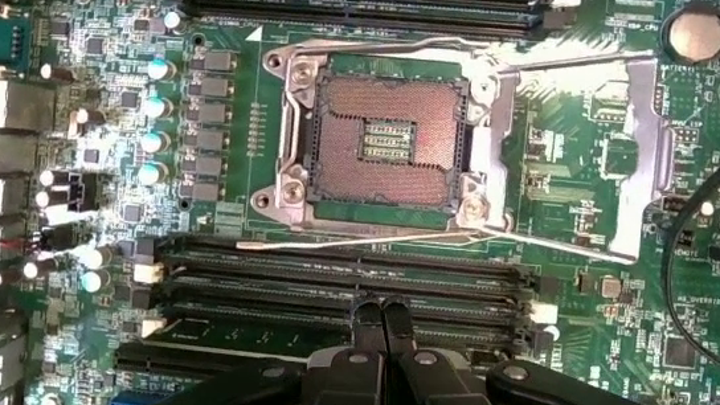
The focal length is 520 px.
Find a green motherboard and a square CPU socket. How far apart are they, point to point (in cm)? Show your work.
Green motherboard: at (583, 146), depth ≈ 20.1 cm
Square CPU socket: at (381, 135), depth ≈ 20.5 cm
Offset across the image ≈ 7.8 cm
Depth offset = 20.5 - 20.1 = 0.4 cm
Total distance = √(offset across the image² + depth offset²) = √(7.8² + 0.4²) = 7.8 cm
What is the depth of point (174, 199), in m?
0.21
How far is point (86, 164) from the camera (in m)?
0.21
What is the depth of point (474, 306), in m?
0.20
